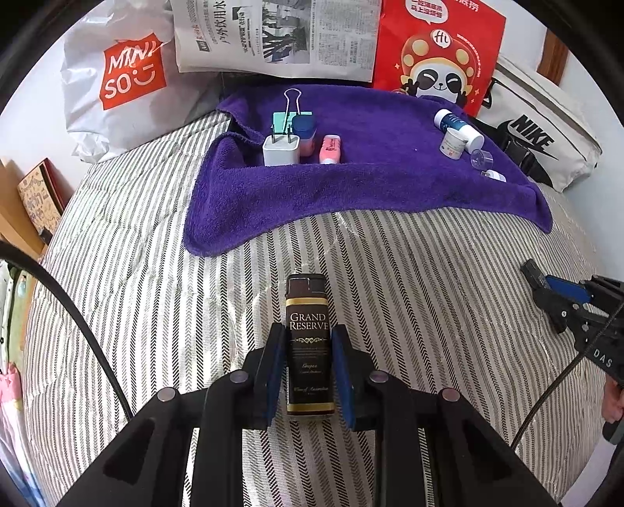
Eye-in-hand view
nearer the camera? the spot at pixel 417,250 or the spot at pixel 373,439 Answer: spot at pixel 373,439
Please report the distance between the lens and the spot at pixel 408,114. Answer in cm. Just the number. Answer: 27.3
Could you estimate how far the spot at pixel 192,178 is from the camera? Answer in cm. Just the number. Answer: 19.4
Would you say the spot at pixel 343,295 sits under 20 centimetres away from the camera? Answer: yes
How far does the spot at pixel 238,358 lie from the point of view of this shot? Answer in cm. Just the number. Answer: 11.8
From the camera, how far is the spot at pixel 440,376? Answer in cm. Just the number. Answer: 11.4
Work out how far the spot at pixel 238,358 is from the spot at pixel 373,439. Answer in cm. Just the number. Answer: 8.3
